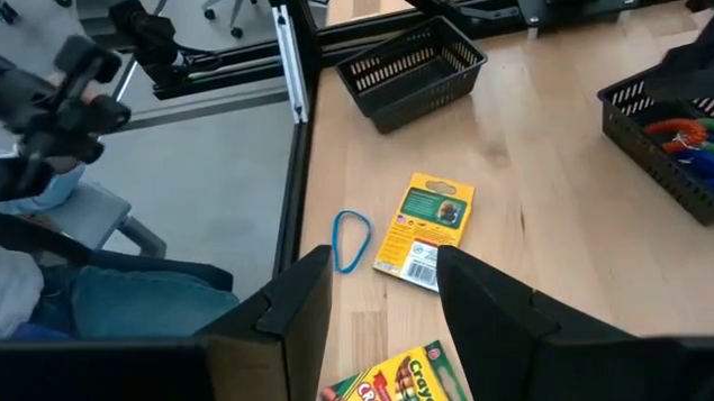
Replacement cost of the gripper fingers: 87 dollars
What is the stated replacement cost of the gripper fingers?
The stated replacement cost is 87 dollars.

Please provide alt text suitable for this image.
A robotic gripper above a wooden table with yellow boxes, a blue band and black baskets.

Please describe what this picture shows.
The picture shows a wooden tabletop, viewed past dark gripper fingers, with yellow and green boxes, a blue band and black plastic baskets on it, while part of a seated person is visible to the left.

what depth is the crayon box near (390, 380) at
30.7 cm.

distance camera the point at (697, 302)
29.1 cm.

